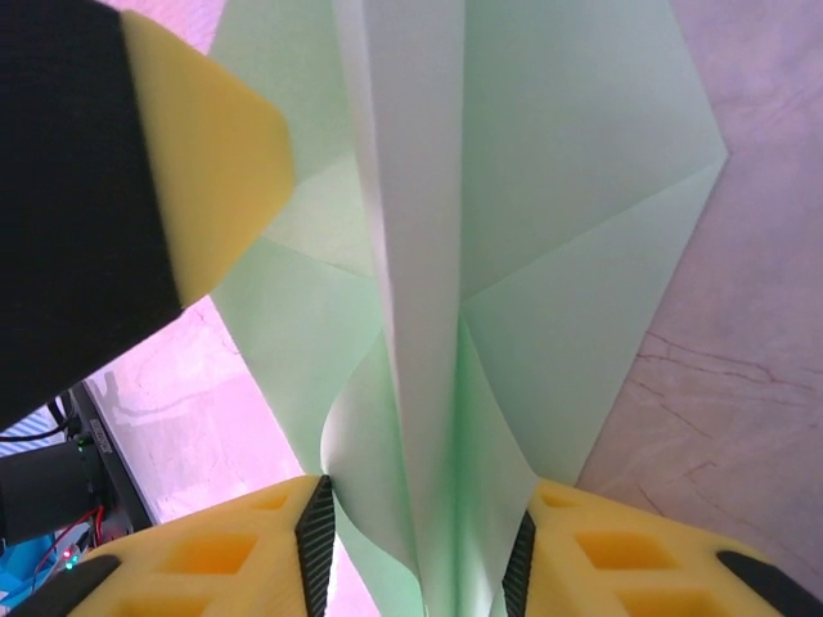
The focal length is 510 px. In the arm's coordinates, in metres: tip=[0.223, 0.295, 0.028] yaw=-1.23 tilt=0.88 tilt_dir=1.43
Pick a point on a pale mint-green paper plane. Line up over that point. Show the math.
Pale mint-green paper plane: at (439, 315)
Where the gripper would land: (414, 500)
Offset right in the picture: about -0.003 m
Offset up in the picture: about 0.033 m
Picture right, in the arm's axes = (cos(yaw), sin(yaw)) = (cos(-1.23), sin(-1.23)) = (0.334, -0.942)
Picture up, in the arm's axes = (-sin(yaw), cos(yaw)) = (0.942, 0.334)
Move = offset right * picture right + offset up * picture up = -0.003 * (0.334, -0.942) + 0.033 * (0.942, 0.334) = (0.030, 0.014) m
Target = tip + move = (0.223, 0.295) + (0.030, 0.014) = (0.253, 0.309) m
Length of the move = sqrt(0.030^2 + 0.014^2) = 0.033 m
Lined up to begin with (within 0.02 m)? 0.033 >= 0.02, so no
